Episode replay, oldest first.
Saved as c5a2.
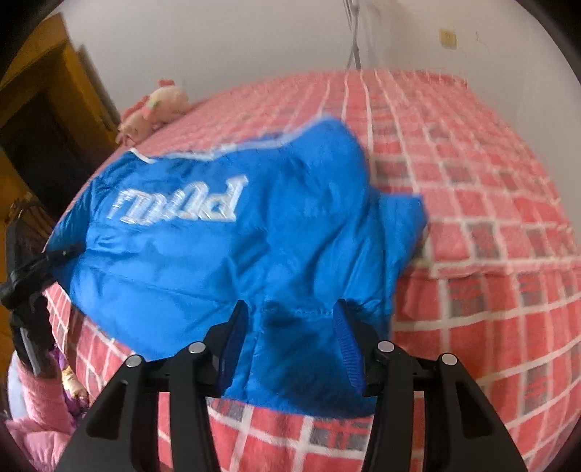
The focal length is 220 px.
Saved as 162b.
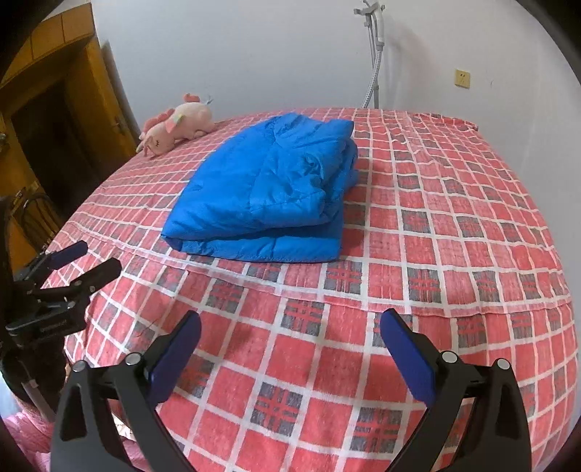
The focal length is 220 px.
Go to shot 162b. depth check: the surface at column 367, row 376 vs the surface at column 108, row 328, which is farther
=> The surface at column 108, row 328.
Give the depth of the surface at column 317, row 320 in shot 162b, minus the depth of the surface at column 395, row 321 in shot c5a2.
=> 67 mm.
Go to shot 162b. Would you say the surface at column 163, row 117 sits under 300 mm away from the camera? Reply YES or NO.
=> NO.
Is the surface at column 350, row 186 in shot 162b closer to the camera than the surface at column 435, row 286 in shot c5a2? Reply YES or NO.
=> NO.
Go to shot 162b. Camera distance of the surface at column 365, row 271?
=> About 241 mm.
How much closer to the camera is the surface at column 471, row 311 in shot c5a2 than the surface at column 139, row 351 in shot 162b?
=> 78 mm.
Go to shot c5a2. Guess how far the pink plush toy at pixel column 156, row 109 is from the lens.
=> About 578 mm.
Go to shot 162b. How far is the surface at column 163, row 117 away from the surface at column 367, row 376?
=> About 926 mm.
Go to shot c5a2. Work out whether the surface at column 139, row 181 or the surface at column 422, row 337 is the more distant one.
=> The surface at column 139, row 181.
